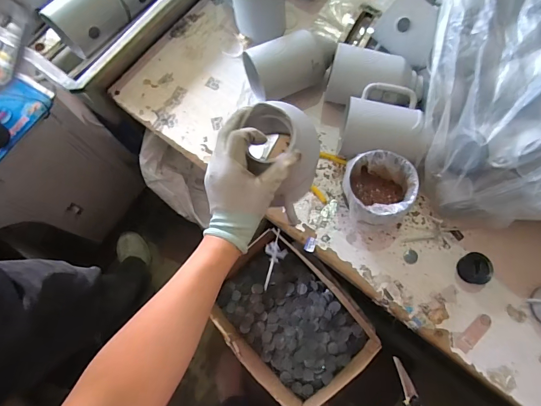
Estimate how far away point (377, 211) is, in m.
0.76
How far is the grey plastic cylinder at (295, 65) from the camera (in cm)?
89.1
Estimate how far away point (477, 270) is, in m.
0.79
